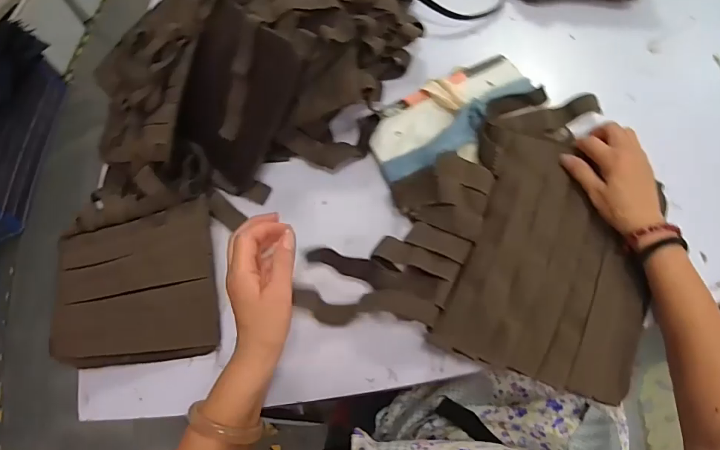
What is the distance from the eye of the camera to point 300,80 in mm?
471

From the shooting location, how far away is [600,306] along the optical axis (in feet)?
1.185

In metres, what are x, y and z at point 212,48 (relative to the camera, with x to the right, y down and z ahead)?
(-0.181, -0.220, 0.513)

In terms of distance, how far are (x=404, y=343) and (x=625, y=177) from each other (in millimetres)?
260

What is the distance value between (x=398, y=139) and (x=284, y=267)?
21.3 centimetres

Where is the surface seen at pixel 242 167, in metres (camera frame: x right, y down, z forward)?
(-0.138, -0.069, 0.523)

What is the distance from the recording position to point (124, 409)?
464 millimetres

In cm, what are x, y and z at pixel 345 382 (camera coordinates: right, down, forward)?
(-1.3, 14.9, 41.5)

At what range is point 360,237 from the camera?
49.3 cm

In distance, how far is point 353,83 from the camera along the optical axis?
477 mm

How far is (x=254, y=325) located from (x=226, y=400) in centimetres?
7.5

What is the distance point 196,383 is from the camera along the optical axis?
45.9cm

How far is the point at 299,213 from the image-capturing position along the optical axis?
515mm

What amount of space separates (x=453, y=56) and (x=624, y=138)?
9.66 inches

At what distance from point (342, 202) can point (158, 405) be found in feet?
1.038

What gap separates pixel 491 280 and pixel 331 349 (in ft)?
0.547

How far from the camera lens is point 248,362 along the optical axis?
14.38 inches

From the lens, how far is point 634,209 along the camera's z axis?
0.361 meters
